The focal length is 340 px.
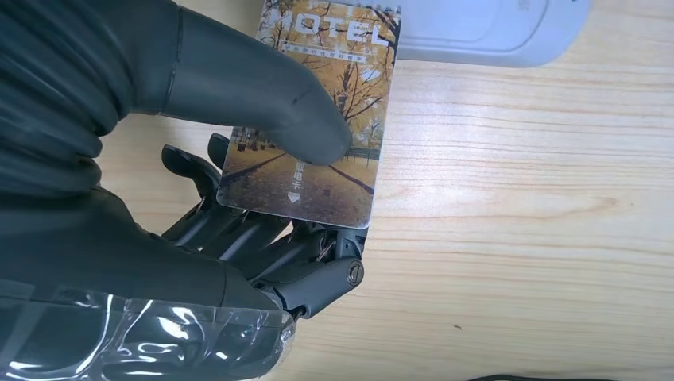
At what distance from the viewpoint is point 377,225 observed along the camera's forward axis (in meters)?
0.248

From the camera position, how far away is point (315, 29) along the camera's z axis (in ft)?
0.432

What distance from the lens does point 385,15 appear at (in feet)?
0.430

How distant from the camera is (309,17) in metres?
0.132

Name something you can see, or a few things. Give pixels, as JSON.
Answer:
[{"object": "card reader", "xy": [484, 32]}]

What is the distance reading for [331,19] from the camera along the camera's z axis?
131 mm

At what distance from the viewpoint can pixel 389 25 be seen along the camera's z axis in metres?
0.131
